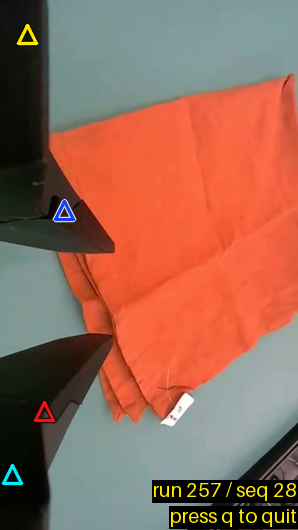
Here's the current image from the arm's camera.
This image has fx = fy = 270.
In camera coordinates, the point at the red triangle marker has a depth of 5.8 cm.
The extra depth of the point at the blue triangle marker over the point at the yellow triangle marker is 3.1 cm.
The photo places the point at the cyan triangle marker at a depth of 4.2 cm.
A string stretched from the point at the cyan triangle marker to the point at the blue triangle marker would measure 5.2 cm.
